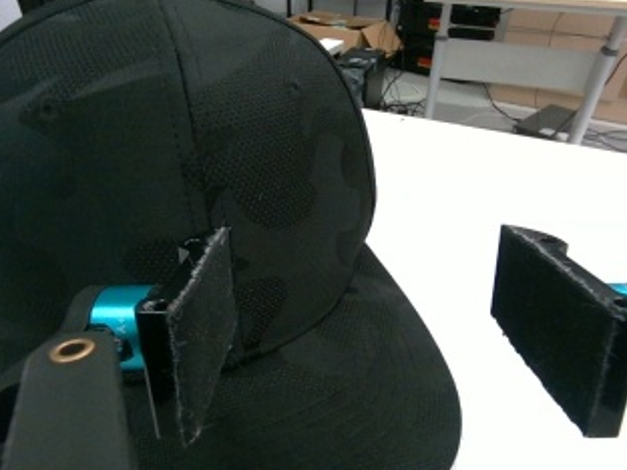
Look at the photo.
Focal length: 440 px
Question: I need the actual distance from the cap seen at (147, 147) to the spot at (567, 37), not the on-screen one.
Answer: About 2237 mm

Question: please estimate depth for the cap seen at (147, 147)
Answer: About 145 mm

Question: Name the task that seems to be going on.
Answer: picking up or moving a cap

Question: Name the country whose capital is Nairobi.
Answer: Kenya

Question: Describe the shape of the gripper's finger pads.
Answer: flat and rectangular

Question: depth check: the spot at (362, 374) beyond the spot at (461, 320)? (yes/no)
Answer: No

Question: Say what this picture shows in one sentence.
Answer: A black camouflage-patterned baseball cap sits on a white table by the two dark fingers of a gripper, with boxes, cables and another table in the background.

